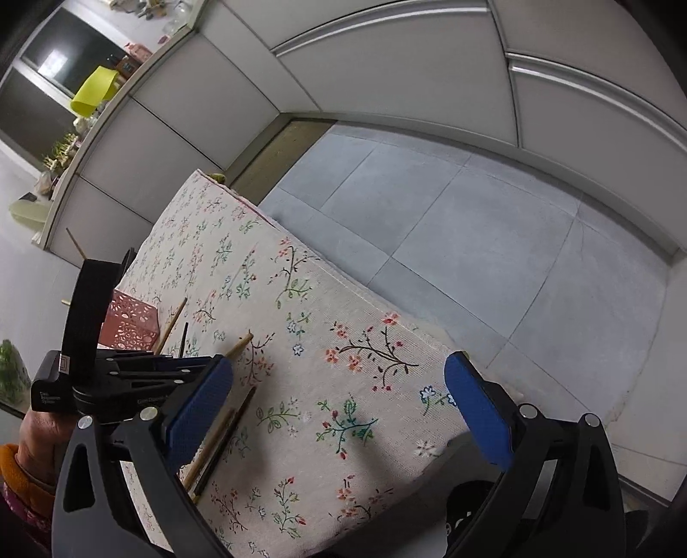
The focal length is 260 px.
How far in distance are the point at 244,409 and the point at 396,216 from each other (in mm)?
509

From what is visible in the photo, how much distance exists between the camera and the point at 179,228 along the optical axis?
447 mm

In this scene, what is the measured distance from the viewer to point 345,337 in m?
0.17

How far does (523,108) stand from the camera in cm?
28.7

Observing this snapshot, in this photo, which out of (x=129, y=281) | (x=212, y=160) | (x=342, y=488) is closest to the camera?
(x=342, y=488)

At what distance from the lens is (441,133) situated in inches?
21.28

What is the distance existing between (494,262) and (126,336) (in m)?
0.63

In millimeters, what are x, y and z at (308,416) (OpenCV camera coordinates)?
(-20, 87, 157)

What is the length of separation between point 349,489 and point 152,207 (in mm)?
1259

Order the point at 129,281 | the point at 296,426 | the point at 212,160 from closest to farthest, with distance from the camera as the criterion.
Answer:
the point at 296,426 < the point at 129,281 < the point at 212,160

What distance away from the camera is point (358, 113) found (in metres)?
0.69

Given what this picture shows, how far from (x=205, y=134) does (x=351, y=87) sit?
70.9cm

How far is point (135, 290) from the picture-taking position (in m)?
0.49

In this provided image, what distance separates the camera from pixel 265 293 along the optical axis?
0.22 metres

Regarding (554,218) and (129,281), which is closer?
(554,218)

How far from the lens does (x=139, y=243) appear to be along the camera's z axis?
0.97 metres

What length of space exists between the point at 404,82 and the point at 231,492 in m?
0.73

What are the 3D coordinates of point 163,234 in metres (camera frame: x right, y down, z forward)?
(-0.399, -0.112, 0.497)

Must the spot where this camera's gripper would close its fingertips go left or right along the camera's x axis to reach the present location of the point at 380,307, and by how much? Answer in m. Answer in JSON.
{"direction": "right", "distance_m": 0.025}

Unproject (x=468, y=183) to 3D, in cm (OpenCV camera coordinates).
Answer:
(28.6, -22.2, 50.8)

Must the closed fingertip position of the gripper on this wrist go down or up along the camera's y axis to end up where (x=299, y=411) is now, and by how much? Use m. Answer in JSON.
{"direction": "down", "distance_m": 0.049}

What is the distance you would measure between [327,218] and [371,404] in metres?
0.61

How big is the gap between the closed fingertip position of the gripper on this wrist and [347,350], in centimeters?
3.1

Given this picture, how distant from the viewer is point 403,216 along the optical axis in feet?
1.86

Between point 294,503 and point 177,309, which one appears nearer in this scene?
point 294,503

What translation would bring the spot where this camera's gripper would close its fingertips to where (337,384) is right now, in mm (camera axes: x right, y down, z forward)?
(-2, 26, 26)

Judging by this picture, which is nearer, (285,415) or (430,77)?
(285,415)
